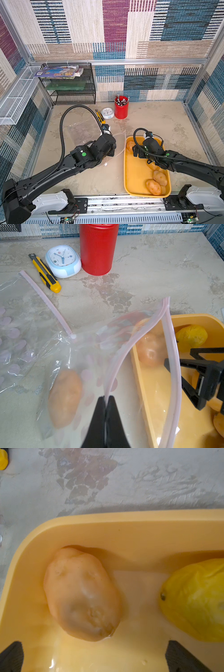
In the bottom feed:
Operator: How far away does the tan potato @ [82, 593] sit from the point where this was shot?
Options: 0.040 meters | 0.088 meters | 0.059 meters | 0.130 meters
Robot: 0.130 meters
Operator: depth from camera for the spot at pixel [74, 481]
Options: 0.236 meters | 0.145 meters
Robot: 0.236 meters
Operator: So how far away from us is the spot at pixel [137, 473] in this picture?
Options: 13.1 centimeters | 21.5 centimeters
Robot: 21.5 centimeters
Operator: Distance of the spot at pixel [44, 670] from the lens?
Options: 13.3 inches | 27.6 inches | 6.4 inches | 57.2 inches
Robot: 6.4 inches
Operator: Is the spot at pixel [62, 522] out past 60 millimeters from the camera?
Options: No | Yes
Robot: Yes
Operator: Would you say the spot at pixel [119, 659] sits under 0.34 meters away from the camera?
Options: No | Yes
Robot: Yes
